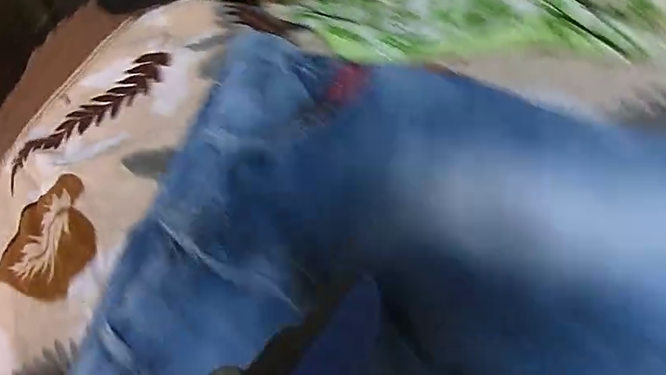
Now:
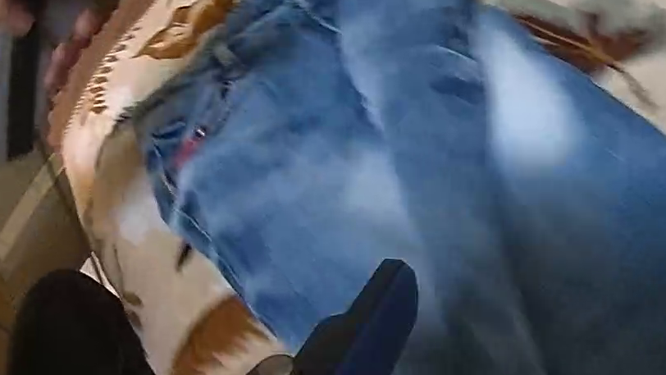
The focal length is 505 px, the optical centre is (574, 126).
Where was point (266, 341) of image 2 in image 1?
out of view
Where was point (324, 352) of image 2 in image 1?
on the gripper
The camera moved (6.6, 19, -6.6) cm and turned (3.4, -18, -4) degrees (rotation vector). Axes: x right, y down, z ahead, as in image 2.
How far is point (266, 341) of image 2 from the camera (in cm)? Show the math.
Match in image 1: out of view, so can't triangulate
Estimated depth ≈ 19.0 cm
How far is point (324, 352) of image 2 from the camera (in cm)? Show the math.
Match in image 1: it moves with the camera, so can't triangulate
Estimated depth ≈ 7.5 cm
